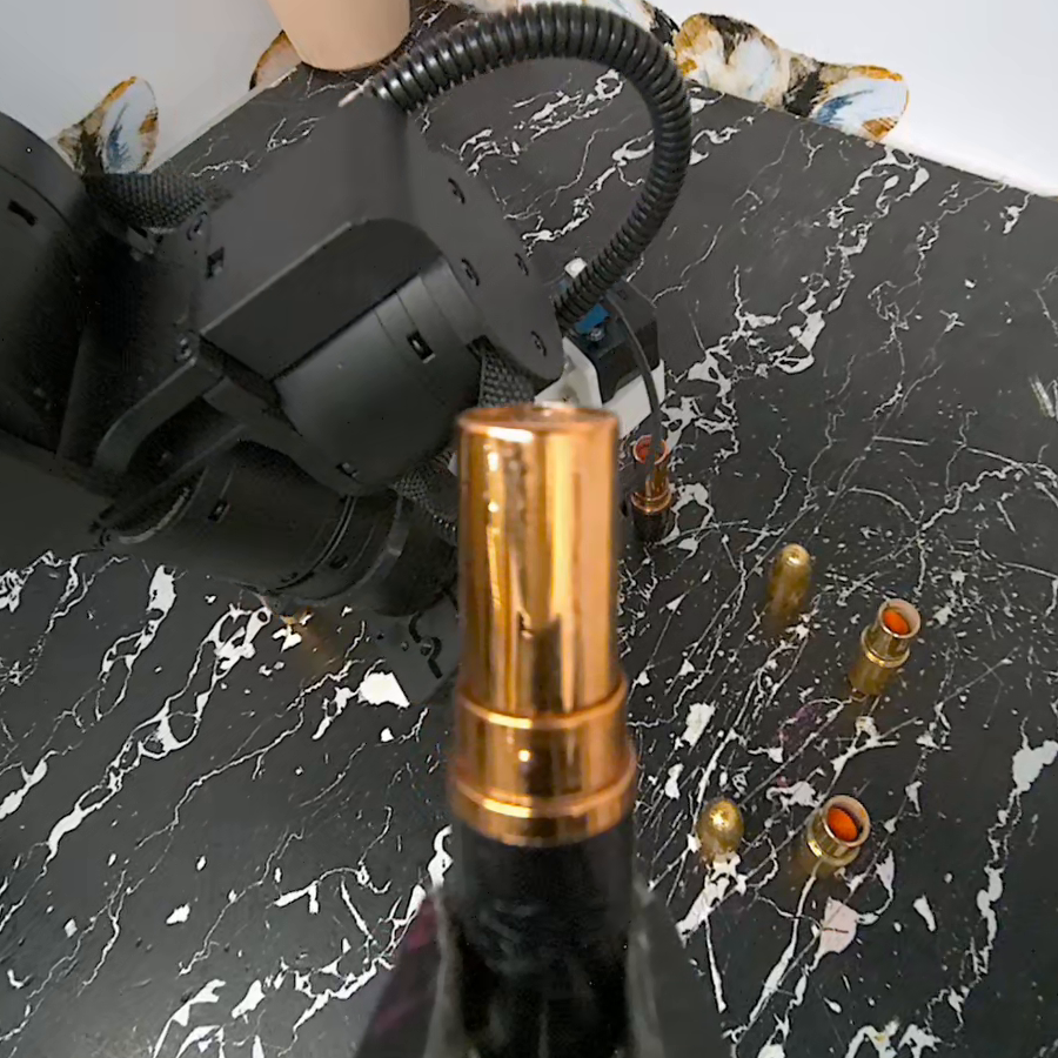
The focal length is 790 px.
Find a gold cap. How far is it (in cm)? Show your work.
Location: (546, 755)
Edges: (462, 625), (615, 625)
Size in pixels = 615 - 462 = 153 px
Real size ~ 1.4 cm
Distance from the camera = focal length * real size / size in pixels = 790 * 1.4 / 153 = 7.2 cm
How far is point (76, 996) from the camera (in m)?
0.33
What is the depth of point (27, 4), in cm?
60.6
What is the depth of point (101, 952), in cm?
33.9
